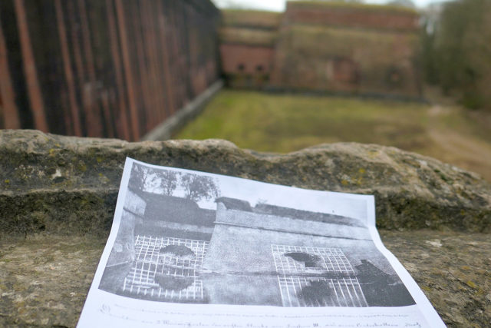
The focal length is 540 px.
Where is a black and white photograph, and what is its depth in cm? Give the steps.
Pixel: (243, 246)
Opposite edges: (119, 228), (395, 272)
Size in pixels = sqrt((395 - 119)^2 + (272 - 228)^2) = 279 px
Physical size ≈ 19.0 cm
Distance = focal length * physical size / size in pixels = 540 * 19.0 / 279 = 36.8 cm
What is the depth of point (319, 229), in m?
0.396
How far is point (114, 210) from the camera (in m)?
0.385
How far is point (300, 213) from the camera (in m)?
0.403
